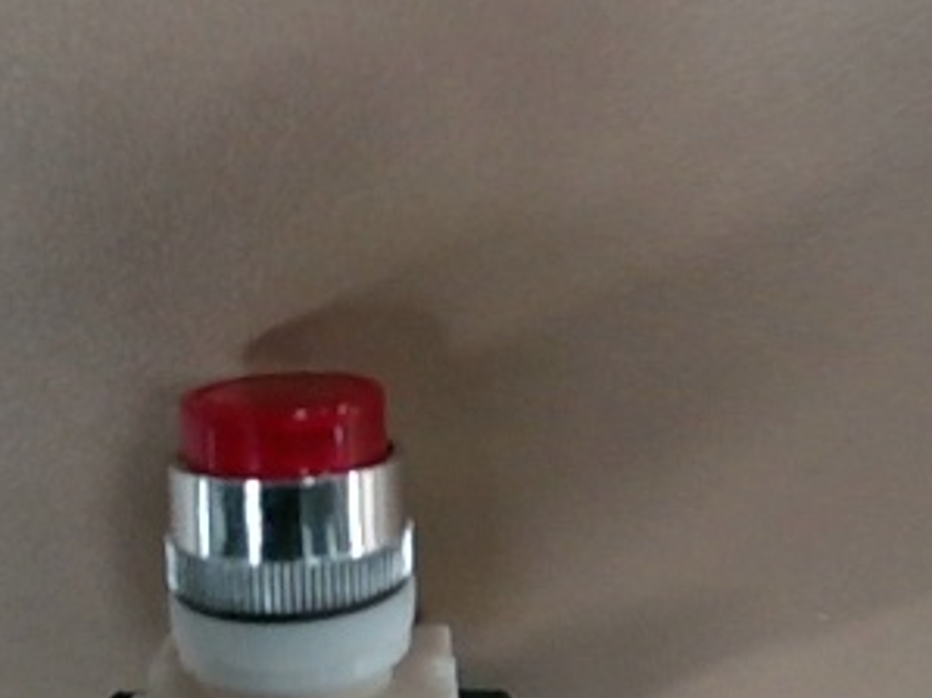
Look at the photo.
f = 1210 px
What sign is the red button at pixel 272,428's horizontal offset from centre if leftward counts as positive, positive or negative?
positive

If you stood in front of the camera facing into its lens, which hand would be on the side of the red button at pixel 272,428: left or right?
right

